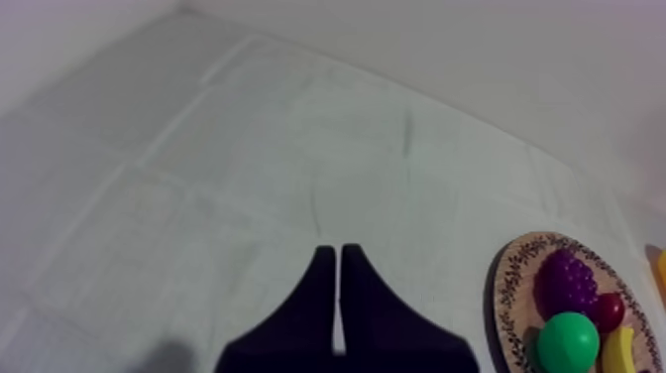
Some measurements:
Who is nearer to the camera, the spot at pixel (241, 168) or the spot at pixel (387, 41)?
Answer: the spot at pixel (241, 168)
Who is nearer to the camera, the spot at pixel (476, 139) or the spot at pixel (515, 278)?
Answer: the spot at pixel (515, 278)
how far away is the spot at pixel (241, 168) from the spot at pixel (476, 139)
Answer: 0.386 m
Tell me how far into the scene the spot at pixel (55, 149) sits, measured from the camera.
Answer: 0.350 m
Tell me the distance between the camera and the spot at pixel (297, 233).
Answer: 0.364 m
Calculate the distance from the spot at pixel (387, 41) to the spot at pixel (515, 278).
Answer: 0.437 m
